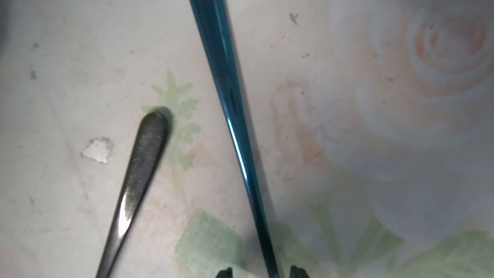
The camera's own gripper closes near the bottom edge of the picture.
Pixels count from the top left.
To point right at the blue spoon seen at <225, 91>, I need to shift 0.012 m to the left and 0.064 m up.
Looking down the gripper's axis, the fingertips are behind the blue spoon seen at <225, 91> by 0.026 m.
